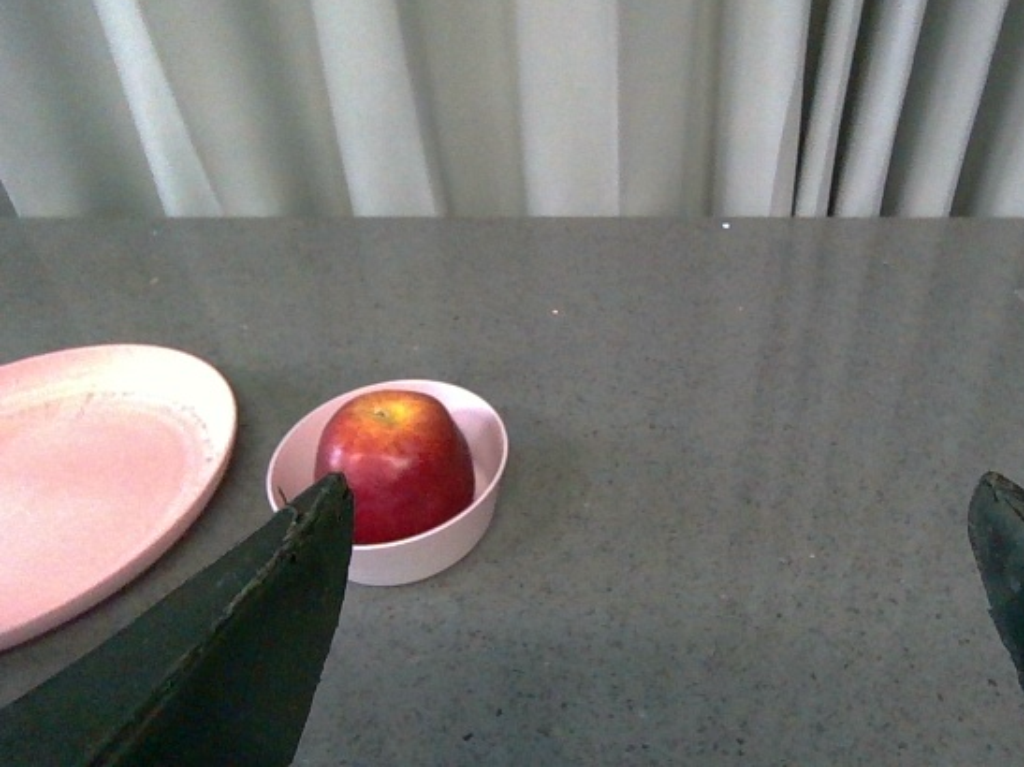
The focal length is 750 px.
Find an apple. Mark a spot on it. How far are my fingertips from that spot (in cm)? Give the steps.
Where the fingertips would meet: pixel (658, 494), depth ~ 10.0 cm
Apple: pixel (397, 444), depth ~ 35.1 cm
Ahead = object depth - fingertip depth = 35.1 - 10.0 = 25.1 cm
Right of the fingertips ~ -10.3 cm
Down from the fingertips ~ 3.3 cm
Straight-line distance = sqrt(ahead**2 + right**2 + down**2) = sqrt(25.1**2 + (-10.3)**2 + 3.3**2) = 27.3 cm
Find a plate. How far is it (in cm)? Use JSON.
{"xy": [115, 431], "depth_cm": 46.1}
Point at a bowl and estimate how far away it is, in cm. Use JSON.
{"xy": [409, 560], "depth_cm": 35.3}
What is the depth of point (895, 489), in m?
0.42
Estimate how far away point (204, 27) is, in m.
0.64
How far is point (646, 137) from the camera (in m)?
0.68
